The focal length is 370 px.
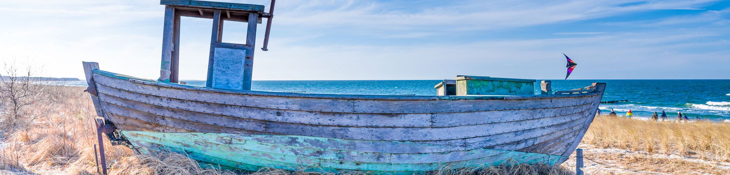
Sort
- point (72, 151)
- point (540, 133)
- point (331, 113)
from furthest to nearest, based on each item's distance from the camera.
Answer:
1. point (72, 151)
2. point (540, 133)
3. point (331, 113)

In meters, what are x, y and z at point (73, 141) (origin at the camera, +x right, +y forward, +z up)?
(-5.23, 6.56, -0.97)

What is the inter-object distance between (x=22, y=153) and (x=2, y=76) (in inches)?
254

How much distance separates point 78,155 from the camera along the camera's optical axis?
242 inches

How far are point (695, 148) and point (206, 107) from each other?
37.7 feet

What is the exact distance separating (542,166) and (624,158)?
469 cm

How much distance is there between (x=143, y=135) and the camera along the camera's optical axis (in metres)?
4.66

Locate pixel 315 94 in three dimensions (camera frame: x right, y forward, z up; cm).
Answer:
(-54, 401, -7)

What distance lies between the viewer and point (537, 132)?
16.8ft

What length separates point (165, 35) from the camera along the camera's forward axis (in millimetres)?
5500

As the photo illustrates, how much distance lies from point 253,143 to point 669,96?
61687mm

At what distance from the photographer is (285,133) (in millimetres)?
4152

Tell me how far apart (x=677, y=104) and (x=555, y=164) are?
1687 inches

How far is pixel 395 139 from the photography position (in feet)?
13.8

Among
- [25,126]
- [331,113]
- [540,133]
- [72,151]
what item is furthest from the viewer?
[25,126]

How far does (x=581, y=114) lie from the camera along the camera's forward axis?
615 cm

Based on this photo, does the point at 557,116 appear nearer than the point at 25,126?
Yes

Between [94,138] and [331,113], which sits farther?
[94,138]

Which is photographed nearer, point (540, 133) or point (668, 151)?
point (540, 133)

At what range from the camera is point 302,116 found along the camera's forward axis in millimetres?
4090

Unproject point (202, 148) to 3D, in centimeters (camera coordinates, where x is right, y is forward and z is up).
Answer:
(-199, 445, -74)

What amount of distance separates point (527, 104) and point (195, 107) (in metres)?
4.17

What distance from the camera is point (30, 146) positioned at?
653cm
